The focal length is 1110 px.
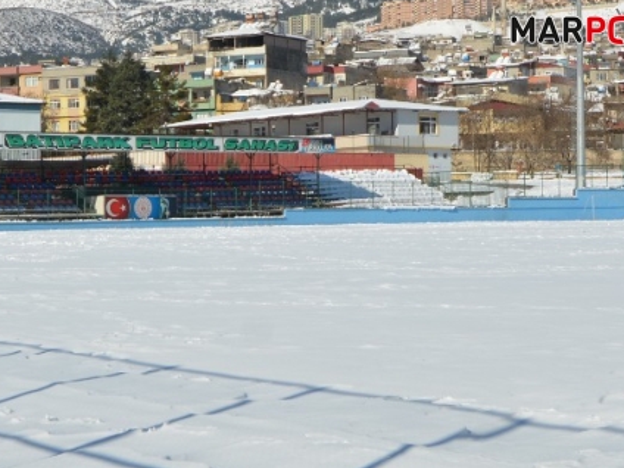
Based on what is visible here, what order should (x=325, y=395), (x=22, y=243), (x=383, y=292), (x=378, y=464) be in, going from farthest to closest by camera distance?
(x=22, y=243)
(x=383, y=292)
(x=325, y=395)
(x=378, y=464)

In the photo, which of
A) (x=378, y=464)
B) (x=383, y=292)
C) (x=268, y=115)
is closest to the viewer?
(x=378, y=464)

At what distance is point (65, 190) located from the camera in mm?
45023

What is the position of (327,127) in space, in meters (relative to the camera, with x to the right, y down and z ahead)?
(0.90, -6.21, 64.70)

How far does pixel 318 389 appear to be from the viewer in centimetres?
875

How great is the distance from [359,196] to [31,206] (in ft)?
52.6

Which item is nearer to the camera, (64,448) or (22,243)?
(64,448)

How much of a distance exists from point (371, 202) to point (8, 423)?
139ft

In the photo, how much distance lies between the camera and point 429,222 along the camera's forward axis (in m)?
45.4

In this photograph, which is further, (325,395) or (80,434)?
(325,395)

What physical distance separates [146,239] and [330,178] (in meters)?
20.4

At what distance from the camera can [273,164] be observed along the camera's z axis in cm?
5800

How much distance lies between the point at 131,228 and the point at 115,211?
81.8 inches

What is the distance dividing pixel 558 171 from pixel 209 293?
42.9 metres

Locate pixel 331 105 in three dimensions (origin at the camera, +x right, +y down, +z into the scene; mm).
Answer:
(1178, -7666, 66155)

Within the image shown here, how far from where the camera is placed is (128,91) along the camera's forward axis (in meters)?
77.2

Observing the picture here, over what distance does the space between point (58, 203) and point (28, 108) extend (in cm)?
2326

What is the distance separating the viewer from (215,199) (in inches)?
1856

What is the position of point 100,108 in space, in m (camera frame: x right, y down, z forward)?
(-15.09, -9.00, 78.56)

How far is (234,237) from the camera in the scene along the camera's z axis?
34482 mm

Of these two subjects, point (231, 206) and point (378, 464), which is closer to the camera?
point (378, 464)

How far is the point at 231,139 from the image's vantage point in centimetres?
4559

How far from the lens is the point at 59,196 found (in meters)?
44.6
